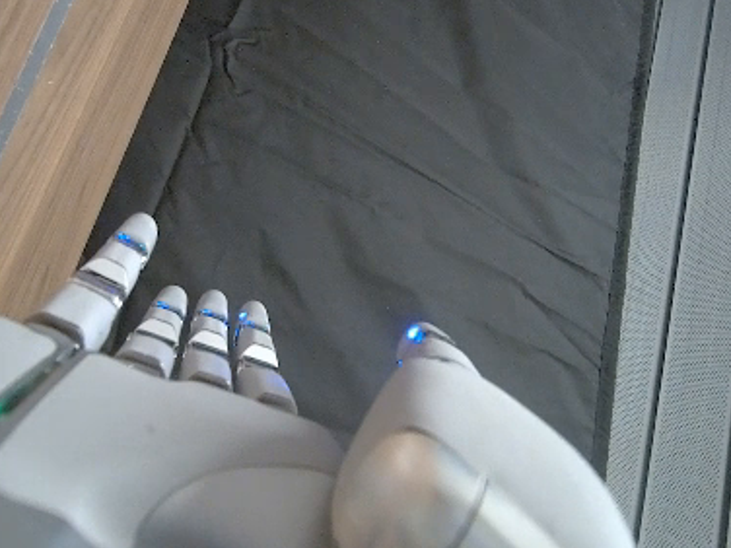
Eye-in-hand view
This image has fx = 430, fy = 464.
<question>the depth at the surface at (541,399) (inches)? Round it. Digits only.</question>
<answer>29</answer>
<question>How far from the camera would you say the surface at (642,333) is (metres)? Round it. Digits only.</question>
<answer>1.58</answer>
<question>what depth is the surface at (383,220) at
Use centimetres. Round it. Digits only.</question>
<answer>65</answer>
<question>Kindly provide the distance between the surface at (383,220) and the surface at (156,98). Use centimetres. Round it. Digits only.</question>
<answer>35</answer>
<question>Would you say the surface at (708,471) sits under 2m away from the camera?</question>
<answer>yes</answer>
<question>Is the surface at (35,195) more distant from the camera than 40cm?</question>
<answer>no</answer>
